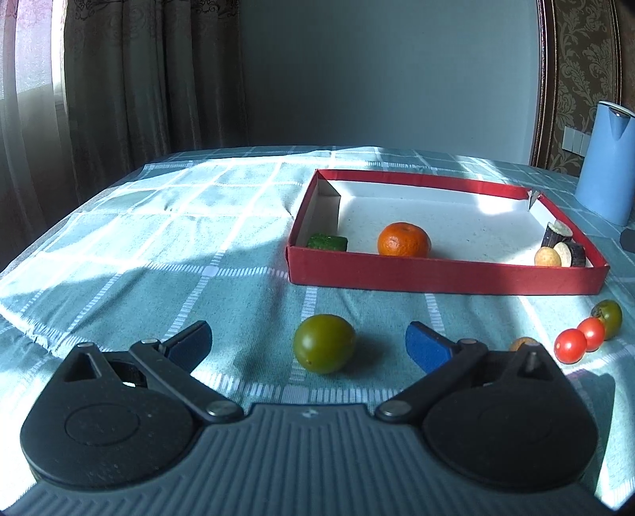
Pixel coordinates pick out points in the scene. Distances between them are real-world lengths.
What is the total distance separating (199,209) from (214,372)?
9.49 inches

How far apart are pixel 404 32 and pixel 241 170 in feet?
3.047

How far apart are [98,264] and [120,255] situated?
28mm

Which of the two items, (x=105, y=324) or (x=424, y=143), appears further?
(x=424, y=143)

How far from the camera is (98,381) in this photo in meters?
0.059

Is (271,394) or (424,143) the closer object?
(271,394)

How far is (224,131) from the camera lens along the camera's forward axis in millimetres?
1167

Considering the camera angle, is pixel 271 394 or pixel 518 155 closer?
pixel 271 394

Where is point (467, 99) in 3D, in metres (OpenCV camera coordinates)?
(0.599, -0.580, 0.901)

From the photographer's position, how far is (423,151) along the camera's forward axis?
0.615 m

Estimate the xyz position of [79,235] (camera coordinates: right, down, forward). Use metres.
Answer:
(-0.306, -0.022, 0.306)

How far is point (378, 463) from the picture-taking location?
0.043m

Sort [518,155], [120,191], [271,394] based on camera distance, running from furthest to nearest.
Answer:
1. [518,155]
2. [120,191]
3. [271,394]

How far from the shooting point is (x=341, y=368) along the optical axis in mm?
150

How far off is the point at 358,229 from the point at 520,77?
1085 millimetres

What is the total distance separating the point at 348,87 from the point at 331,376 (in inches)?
45.69

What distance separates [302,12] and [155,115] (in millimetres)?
742

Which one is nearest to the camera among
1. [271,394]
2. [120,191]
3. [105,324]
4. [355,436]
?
[355,436]

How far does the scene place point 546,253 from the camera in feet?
0.700

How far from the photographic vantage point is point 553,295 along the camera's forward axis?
19.8 cm

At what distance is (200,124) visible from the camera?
1.060 metres

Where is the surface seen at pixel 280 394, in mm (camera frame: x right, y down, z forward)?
(-15, 76, 145)

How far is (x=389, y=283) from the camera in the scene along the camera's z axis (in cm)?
21.2
